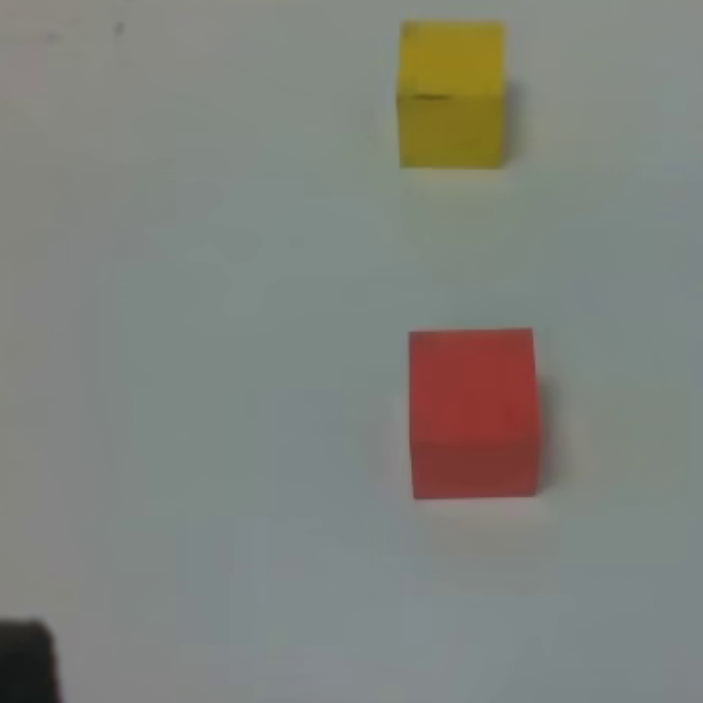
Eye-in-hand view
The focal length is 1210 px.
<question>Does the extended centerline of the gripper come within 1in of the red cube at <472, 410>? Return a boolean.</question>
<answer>False</answer>
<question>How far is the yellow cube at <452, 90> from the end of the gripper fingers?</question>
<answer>About 35.2cm</answer>
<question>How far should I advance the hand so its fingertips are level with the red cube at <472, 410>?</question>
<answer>About 23.3cm</answer>
